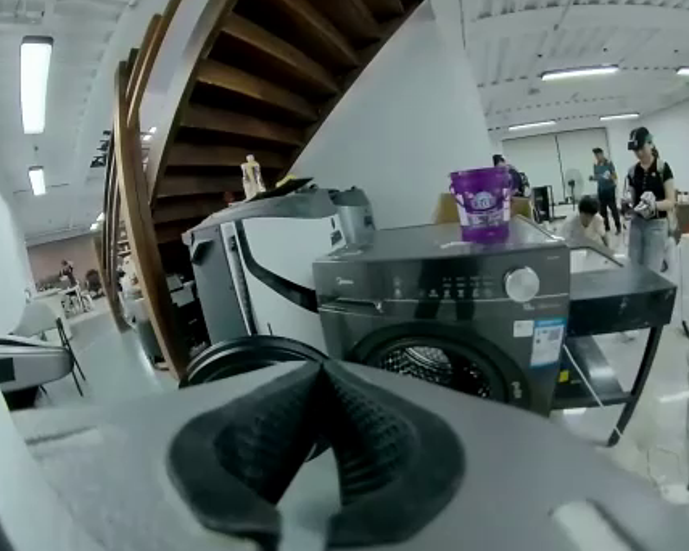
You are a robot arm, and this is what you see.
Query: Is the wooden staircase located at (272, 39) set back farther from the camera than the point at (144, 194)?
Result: no
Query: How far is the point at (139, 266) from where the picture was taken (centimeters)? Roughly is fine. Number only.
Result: 125
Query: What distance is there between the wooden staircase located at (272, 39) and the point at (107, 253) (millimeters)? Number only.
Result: 2704
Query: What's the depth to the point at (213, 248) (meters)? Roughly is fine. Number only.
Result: 0.92
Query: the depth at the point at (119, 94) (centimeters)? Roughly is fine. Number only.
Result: 95
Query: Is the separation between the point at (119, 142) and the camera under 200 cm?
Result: yes
